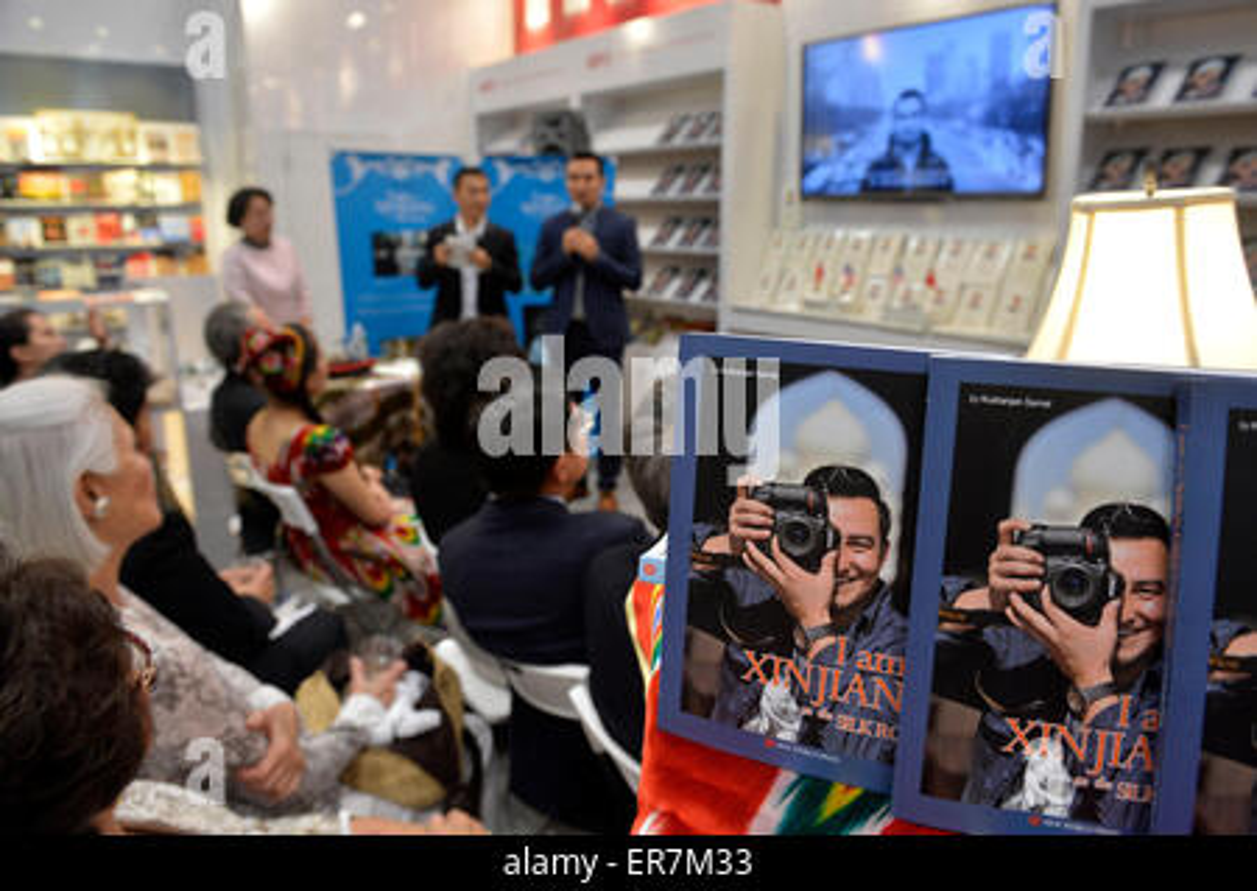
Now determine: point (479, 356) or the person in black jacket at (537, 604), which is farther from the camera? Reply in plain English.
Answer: Point (479, 356) is the farther one.
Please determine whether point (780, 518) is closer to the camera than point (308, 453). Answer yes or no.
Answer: Yes.
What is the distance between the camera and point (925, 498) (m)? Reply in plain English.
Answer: Somewhere near 1.60 m.
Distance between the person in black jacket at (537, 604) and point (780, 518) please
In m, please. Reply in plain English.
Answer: It's about 1.19 m.
